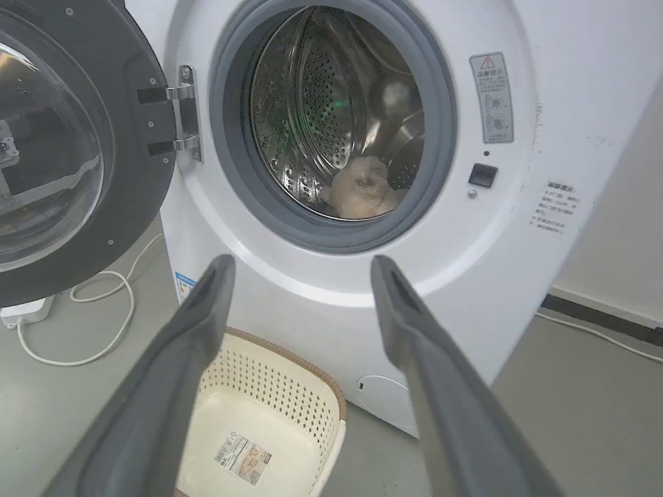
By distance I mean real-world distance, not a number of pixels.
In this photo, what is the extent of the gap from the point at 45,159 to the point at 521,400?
0.90 m

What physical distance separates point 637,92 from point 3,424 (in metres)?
0.97

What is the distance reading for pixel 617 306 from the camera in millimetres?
862

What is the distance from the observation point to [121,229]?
48.5 centimetres

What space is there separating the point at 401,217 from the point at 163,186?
0.36 metres

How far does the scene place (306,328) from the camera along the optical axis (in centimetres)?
57.8

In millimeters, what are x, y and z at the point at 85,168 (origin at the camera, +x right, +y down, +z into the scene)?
(-305, -100, 385)

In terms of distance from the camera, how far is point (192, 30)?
429 mm

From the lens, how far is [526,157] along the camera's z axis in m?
0.33

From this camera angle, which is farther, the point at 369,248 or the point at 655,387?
the point at 655,387

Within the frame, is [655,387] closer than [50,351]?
No

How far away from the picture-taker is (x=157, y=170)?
482 mm

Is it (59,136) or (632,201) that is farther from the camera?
(632,201)

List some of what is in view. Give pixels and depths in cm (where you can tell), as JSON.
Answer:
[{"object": "white cable", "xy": [75, 364]}, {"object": "empty cream perforated basket", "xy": [331, 407], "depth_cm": 51.8}, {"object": "small white box", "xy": [23, 315], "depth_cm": 69.4}]

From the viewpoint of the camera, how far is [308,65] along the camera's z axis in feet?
2.54

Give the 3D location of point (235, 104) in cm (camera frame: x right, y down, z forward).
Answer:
(-14.2, -21.2, 48.3)

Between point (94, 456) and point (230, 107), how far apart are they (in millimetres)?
504

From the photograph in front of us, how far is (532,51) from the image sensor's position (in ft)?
0.94
